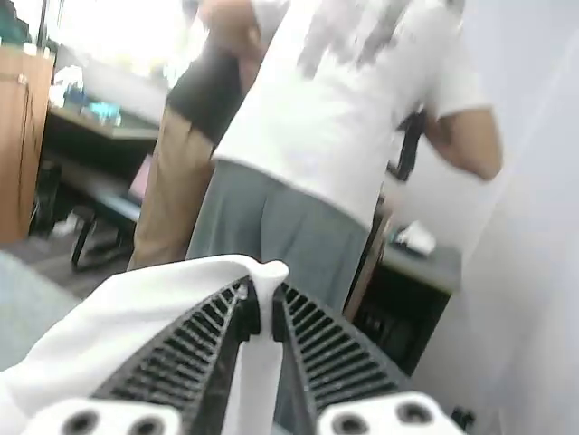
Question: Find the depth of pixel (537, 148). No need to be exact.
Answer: 1.6 meters

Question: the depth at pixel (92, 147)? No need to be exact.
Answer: 2.0 meters

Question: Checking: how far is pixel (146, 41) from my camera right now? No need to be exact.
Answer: 2.5 meters

